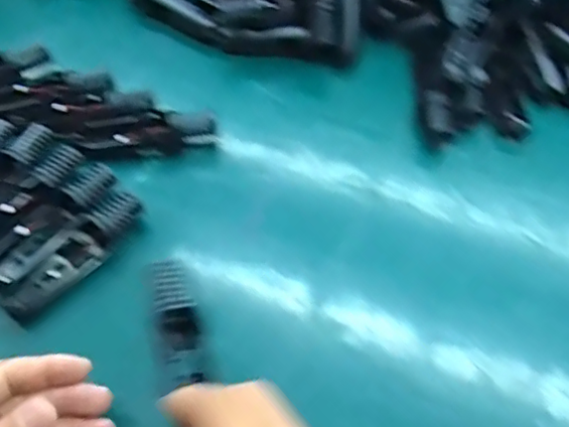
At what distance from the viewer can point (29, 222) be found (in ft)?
1.442

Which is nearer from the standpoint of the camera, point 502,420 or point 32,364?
point 32,364

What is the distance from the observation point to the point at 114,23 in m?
0.620

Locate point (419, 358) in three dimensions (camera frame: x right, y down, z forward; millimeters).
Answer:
(92, 99, 410)

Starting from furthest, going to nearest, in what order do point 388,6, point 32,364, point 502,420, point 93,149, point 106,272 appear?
point 388,6
point 93,149
point 106,272
point 502,420
point 32,364

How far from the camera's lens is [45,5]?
2.041ft

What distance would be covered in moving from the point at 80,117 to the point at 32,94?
5.6cm

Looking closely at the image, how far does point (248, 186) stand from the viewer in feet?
1.609

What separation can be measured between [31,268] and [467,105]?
37.7cm

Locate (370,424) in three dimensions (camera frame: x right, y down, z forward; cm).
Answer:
(5.3, 13.2, 37.2)

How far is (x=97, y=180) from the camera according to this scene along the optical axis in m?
0.459

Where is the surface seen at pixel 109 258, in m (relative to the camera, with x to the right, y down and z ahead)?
(-0.133, 0.034, 0.446)

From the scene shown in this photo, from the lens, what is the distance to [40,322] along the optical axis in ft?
1.384

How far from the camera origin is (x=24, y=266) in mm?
426

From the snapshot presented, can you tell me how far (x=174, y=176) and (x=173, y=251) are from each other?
72mm

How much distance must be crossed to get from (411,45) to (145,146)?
277 mm

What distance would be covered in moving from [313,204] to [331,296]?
0.080 metres

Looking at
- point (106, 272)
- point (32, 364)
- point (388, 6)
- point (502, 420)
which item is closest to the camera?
point (32, 364)

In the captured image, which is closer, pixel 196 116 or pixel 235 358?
pixel 235 358

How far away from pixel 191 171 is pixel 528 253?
0.277 metres

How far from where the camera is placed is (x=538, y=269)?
46.0 centimetres

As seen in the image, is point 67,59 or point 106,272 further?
point 67,59

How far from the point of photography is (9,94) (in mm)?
523
